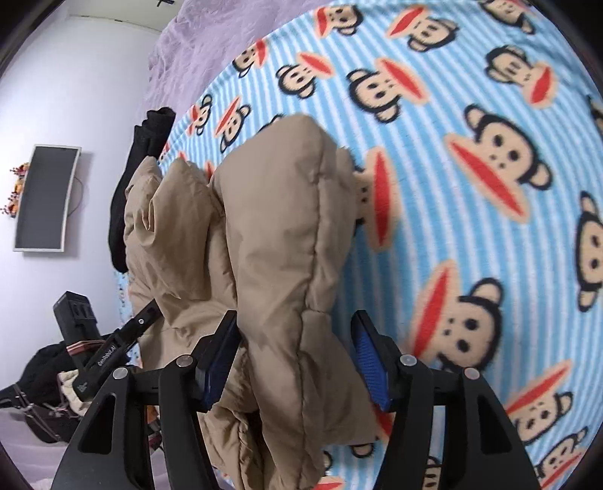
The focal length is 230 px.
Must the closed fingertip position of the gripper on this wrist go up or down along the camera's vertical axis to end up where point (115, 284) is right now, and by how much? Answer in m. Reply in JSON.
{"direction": "down", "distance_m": 0.074}

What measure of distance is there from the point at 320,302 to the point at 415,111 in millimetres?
149

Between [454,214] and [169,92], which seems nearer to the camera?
[454,214]

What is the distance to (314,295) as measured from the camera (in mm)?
94

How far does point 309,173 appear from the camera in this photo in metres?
0.094

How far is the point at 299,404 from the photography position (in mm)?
88

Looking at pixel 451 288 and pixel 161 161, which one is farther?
pixel 161 161

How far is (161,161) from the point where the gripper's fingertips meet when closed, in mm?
495

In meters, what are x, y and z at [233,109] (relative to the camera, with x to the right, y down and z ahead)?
(-0.086, -0.205, 0.266)

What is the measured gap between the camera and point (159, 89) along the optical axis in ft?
1.960

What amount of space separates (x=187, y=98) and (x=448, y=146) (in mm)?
535

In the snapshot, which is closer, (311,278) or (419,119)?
(311,278)

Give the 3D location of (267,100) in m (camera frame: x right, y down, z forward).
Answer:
(-0.033, -0.184, 0.226)

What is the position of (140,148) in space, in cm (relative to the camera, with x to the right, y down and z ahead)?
(-40.6, -28.7, 46.0)

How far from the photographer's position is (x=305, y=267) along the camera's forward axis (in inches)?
3.75

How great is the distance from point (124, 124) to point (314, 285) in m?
1.824

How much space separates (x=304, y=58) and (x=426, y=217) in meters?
0.215

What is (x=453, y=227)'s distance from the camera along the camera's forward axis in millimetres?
119

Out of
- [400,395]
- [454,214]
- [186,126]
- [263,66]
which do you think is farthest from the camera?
[186,126]

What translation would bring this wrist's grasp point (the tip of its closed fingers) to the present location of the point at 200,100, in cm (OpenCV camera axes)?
(-17.5, -32.5, 19.9)

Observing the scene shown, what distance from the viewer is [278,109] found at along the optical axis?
0.214 meters

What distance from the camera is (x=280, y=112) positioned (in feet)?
0.695

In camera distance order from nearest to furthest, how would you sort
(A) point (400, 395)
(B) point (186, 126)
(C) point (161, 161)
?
(A) point (400, 395) < (B) point (186, 126) < (C) point (161, 161)

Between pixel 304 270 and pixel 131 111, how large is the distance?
1.917m

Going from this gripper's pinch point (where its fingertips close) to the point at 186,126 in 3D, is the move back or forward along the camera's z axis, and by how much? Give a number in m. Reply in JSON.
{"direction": "forward", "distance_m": 0.226}

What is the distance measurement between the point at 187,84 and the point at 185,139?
224mm

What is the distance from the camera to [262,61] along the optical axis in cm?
23.2
